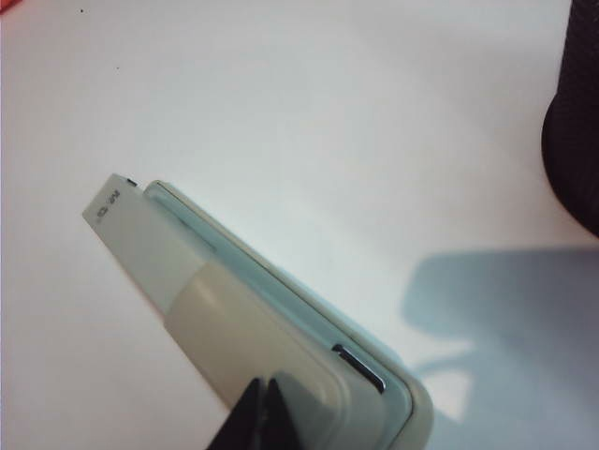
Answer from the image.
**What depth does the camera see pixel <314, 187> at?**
175 millimetres.

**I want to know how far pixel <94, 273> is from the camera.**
210 millimetres.

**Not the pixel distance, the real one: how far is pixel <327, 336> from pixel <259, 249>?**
47 millimetres.

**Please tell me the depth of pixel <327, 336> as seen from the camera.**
150 millimetres.

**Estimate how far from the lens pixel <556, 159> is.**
135 millimetres.

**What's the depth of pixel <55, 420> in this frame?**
190 millimetres.

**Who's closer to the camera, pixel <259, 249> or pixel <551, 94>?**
Pixel <551, 94>.

